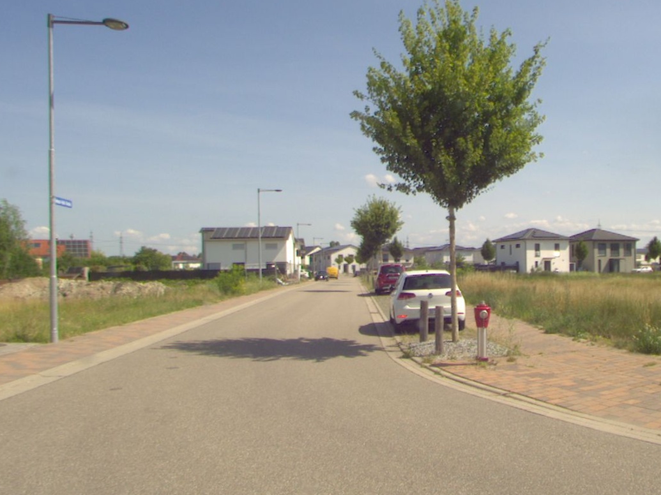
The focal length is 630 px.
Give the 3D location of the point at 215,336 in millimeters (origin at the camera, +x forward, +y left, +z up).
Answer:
(14774, 2603, -1978)

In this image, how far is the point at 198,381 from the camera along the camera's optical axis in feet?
29.4

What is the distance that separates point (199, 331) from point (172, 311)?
6693 mm

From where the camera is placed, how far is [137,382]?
8849 mm

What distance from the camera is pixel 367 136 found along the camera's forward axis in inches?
502

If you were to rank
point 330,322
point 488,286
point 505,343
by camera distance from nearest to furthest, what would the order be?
1. point 505,343
2. point 330,322
3. point 488,286

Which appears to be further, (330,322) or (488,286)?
(488,286)

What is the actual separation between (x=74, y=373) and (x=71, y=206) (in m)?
5.76

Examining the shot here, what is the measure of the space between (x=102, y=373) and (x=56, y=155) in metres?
5.80

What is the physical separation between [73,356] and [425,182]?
6.94 m

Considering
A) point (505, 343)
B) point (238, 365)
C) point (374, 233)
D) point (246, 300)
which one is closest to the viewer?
point (238, 365)

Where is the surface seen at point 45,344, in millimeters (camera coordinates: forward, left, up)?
(13026, 5552, -1854)

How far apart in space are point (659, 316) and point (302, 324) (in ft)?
30.8

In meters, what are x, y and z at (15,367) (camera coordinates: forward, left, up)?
(10.05, 4.72, -1.76)

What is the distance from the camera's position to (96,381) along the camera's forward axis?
9038 mm

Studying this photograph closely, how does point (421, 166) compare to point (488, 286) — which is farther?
point (488, 286)

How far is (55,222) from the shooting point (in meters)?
13.5

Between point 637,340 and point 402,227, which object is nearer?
point 637,340

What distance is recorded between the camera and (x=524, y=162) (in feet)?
40.0

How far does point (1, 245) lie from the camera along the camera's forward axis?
2678 inches

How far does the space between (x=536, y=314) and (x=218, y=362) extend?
8788 millimetres

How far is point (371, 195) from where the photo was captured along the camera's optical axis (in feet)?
136

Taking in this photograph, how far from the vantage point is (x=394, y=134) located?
464 inches
